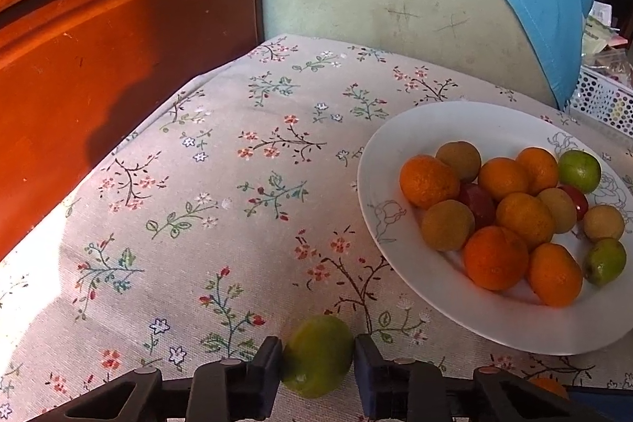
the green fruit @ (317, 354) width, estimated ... 3 cm.
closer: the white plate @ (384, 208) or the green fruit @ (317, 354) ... The green fruit.
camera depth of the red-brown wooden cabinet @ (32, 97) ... 18 cm.
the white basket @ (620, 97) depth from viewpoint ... 84 cm.
